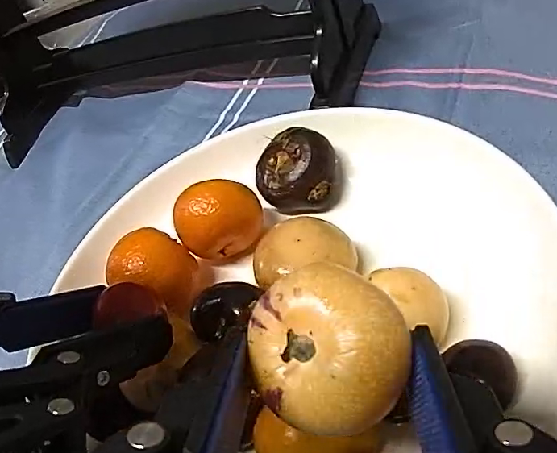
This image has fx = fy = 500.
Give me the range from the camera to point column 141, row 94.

about 0.429 meters

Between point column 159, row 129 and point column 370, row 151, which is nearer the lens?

point column 370, row 151

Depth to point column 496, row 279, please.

about 0.188 meters

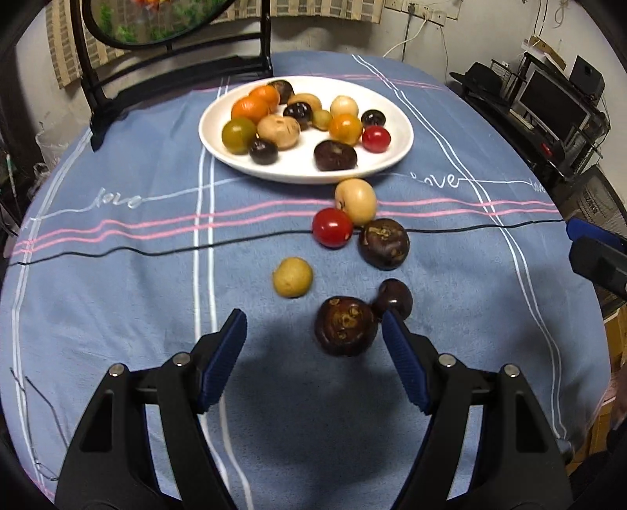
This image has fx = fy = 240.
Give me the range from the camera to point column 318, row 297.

about 0.175 meters

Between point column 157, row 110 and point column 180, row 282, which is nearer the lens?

point column 180, row 282

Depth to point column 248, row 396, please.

about 0.131 meters

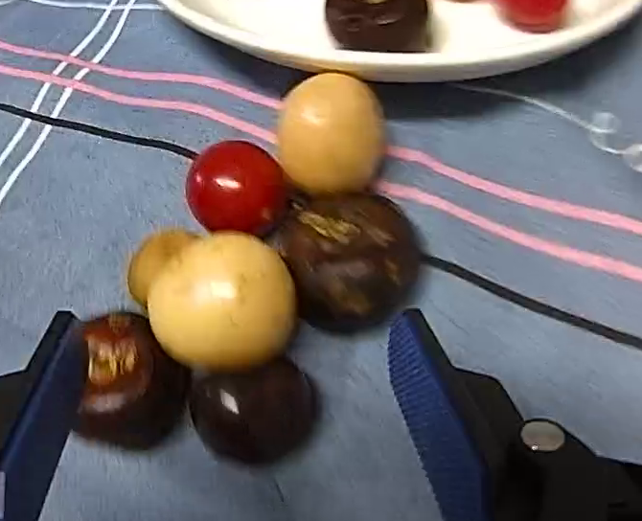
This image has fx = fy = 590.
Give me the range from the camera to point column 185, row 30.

about 0.241 meters

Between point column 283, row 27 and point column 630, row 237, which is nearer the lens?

point column 630, row 237

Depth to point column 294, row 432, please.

about 0.154 meters

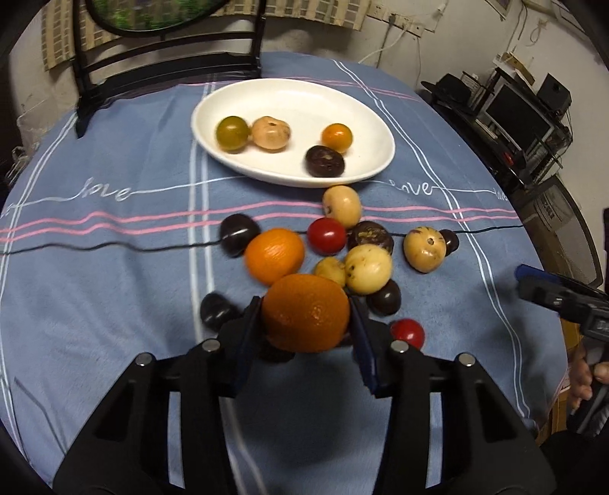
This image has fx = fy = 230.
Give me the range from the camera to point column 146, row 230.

about 0.178 meters

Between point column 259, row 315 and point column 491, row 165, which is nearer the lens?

point column 259, row 315

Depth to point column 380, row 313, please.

about 0.174 meters

